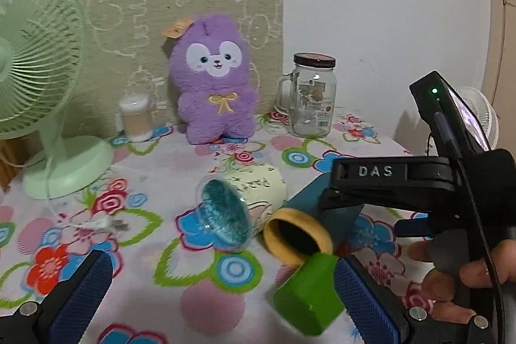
1. Before I do anything, I need to know how wide the purple plush toy at (210, 58) is.
[1] 17cm
[2] 12cm
[2] 12cm
